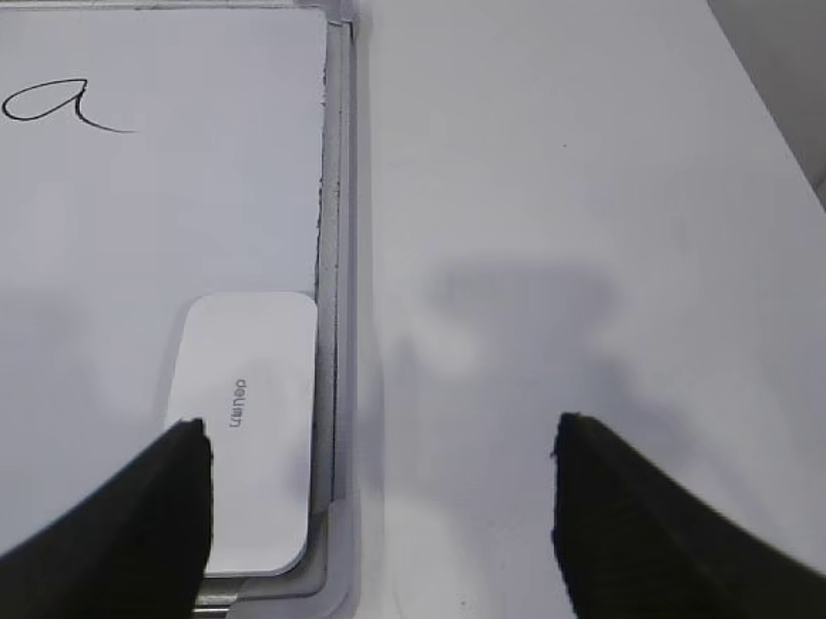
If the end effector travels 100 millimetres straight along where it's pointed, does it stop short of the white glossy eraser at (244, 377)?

yes

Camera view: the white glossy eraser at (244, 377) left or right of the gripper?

With respect to the fingers, the white glossy eraser at (244, 377) is located on the left.

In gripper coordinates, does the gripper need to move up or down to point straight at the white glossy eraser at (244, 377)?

In the gripper's frame, pointing straight at the white glossy eraser at (244, 377) requires the gripper to move down.

